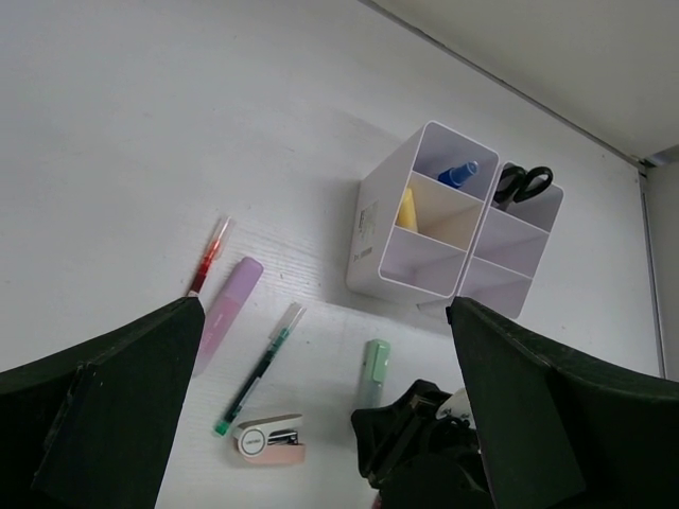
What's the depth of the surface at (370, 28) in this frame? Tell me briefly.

Roughly 57.6 centimetres.

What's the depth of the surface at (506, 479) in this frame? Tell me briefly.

Roughly 10.2 centimetres.

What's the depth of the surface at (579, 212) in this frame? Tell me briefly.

Roughly 69.8 centimetres.

